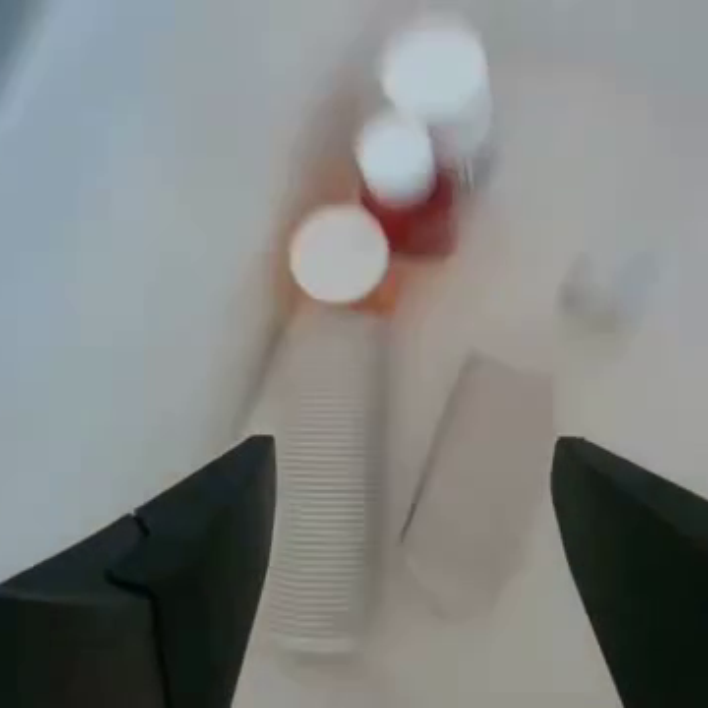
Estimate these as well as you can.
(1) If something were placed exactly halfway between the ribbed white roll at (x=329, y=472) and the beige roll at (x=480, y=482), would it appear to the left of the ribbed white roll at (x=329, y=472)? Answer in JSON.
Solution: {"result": "no"}
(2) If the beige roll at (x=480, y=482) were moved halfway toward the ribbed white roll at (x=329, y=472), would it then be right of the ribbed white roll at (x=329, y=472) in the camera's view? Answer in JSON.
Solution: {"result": "yes"}
